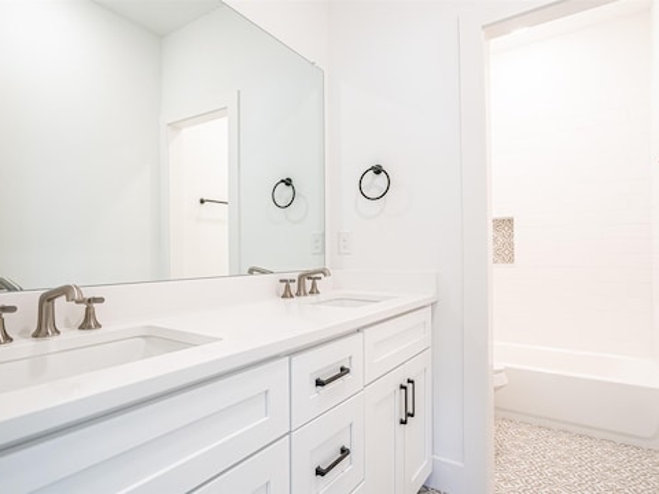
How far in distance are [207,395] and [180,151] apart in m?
0.91

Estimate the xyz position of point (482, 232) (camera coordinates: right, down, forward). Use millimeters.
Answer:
(615, -59, 1666)

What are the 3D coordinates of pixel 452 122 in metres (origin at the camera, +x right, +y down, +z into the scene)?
(0.52, -0.53, 1.73)

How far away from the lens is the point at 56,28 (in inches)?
38.2

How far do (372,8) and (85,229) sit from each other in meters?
1.68

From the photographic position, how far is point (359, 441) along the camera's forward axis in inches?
44.9

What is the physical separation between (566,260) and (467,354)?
1755 millimetres

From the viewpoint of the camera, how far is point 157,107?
1204mm

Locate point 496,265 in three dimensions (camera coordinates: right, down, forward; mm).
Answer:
(1296, 146, 3232)

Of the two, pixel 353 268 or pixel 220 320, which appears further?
pixel 353 268

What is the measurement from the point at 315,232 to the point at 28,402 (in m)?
1.57

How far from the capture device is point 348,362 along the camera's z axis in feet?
3.62

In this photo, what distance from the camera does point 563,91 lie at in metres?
3.02

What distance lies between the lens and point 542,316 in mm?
3072

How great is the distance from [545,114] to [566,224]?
32.6 inches

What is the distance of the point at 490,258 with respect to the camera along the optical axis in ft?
5.57

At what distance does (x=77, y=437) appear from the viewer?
1.57ft

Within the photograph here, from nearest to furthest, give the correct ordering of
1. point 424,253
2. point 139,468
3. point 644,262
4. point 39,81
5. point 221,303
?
point 139,468
point 39,81
point 221,303
point 424,253
point 644,262

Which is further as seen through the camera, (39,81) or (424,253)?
(424,253)

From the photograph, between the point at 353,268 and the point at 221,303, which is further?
the point at 353,268

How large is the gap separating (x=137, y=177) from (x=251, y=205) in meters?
0.55

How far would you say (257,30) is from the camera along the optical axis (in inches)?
64.7

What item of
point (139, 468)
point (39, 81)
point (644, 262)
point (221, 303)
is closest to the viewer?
point (139, 468)
